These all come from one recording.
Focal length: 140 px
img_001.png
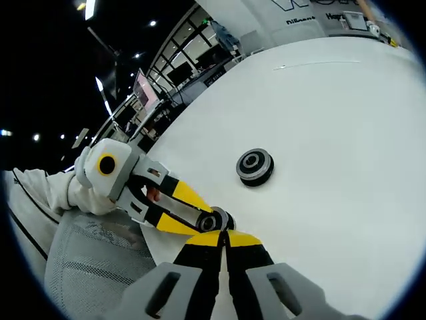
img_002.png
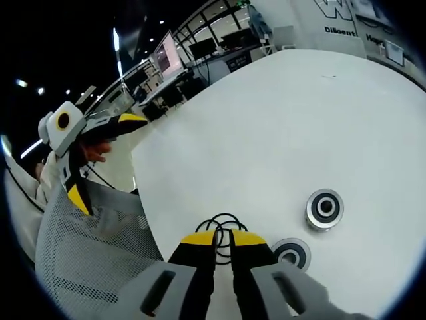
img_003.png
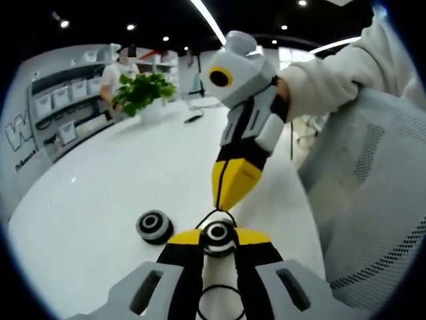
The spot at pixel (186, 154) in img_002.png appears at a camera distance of 28.1 cm.
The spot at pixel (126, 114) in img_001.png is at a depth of 306.0 cm.
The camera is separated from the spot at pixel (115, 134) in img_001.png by 462.4 cm.
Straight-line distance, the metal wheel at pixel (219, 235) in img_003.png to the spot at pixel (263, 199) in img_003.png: 8.9 cm.
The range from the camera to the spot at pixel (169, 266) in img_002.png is 5.0 cm.
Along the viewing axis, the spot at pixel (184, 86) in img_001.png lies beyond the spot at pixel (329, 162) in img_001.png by 224.1 cm.
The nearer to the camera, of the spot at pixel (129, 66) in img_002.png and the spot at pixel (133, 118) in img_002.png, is the spot at pixel (133, 118) in img_002.png.
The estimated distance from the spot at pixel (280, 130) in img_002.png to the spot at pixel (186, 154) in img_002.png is 18.3 cm.
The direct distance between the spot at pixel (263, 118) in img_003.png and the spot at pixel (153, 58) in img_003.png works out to 383.7 cm.
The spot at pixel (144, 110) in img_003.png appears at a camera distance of 64.5 cm.
